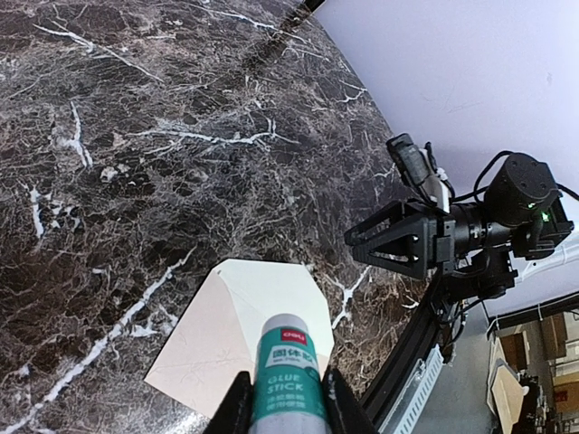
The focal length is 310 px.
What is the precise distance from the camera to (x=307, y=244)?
0.350 m

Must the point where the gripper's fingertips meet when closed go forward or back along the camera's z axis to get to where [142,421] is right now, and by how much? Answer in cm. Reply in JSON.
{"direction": "forward", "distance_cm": 8.4}

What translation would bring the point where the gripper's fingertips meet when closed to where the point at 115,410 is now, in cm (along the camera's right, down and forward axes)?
(-12.0, 8.1, 7.6)

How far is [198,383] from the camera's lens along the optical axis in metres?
0.215

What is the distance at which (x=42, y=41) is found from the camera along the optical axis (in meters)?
0.215

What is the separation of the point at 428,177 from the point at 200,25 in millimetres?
364

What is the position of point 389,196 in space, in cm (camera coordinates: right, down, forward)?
(19.0, -3.8, 52.6)

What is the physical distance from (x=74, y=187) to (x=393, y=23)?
76.9 cm

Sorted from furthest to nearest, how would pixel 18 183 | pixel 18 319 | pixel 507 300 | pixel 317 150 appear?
pixel 507 300 → pixel 317 150 → pixel 18 183 → pixel 18 319

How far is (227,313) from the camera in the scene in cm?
25.5

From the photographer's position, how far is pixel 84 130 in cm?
22.6

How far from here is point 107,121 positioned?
244 mm

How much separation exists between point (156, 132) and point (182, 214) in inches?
3.40

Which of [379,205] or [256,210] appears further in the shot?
[379,205]

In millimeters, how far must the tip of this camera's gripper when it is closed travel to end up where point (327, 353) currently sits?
239

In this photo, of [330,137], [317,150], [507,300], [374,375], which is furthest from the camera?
[507,300]

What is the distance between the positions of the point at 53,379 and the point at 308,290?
10.04 inches

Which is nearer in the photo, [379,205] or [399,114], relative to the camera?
[379,205]

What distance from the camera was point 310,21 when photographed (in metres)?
0.637

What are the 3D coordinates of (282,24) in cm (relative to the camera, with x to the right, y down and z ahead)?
(0.2, -38.2, 53.2)

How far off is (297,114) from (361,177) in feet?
0.473

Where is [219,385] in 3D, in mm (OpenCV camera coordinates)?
(-51, 136, 224)

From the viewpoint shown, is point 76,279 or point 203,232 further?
point 203,232

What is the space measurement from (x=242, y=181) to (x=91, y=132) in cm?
15.9

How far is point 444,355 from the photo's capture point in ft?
1.533

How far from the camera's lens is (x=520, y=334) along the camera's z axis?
265.4cm

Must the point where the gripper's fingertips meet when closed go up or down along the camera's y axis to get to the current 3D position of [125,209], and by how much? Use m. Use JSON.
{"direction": "up", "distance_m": 0.061}
